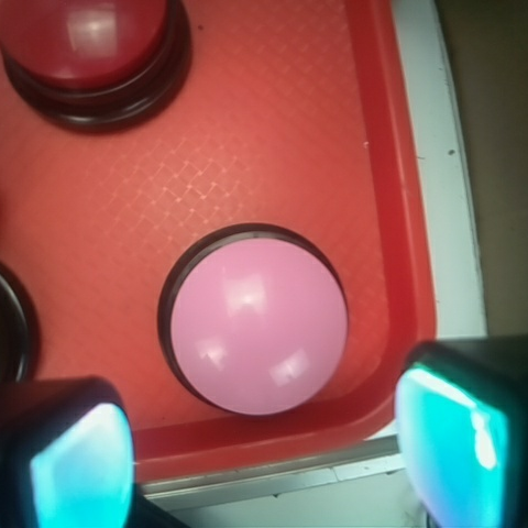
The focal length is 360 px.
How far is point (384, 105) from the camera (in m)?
0.18
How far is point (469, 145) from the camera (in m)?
0.20
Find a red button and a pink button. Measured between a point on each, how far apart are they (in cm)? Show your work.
Red button: at (77, 44), depth ~ 13.4 cm
Pink button: at (257, 323), depth ~ 14.2 cm
Difference across the image ~ 13.0 cm
Depth difference = 14.2 - 13.4 = 0.8 cm
Straight-line distance = sqrt(difference across the image**2 + depth difference**2) = sqrt(13.0**2 + 0.8**2) = 13.0 cm
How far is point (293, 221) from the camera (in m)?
0.18
